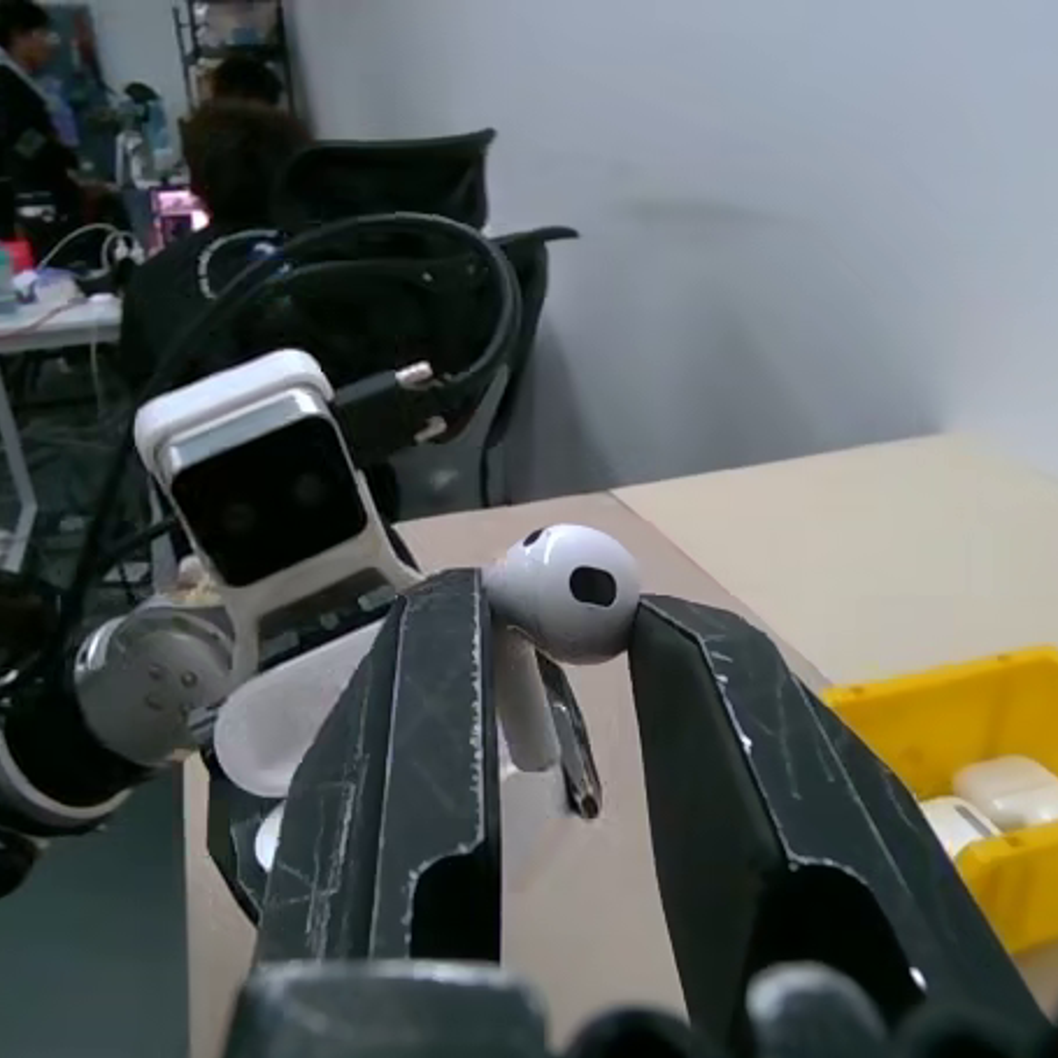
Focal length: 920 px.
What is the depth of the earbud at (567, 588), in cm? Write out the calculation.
Actual span ≈ 1.5 cm
Opposite edges: (511, 550), (629, 629)
Span in the image = sqrt((629 - 511)^2 + (629 - 550)^2) = 142 px
Distance from the camera = focal length * actual span / span in the image = 920 * 1.5 / 142 = 9.7 cm
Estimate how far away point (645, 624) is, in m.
0.092
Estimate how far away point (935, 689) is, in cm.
42.6
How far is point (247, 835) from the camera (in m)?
0.188
